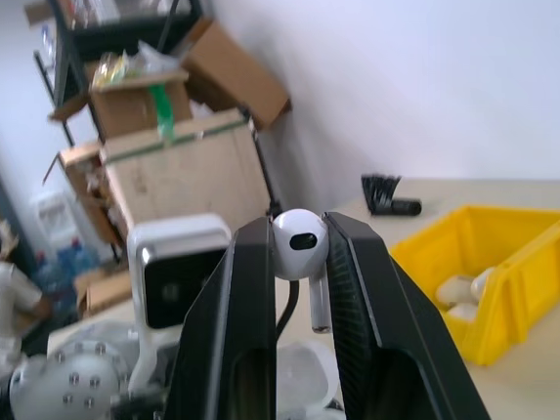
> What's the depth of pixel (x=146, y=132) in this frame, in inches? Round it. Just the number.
40
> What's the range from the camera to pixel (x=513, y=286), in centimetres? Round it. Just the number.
31
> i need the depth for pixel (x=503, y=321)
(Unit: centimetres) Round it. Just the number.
32
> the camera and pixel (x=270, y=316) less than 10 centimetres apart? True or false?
true
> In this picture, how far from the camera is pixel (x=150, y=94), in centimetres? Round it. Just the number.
101
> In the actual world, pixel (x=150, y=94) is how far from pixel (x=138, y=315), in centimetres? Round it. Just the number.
94
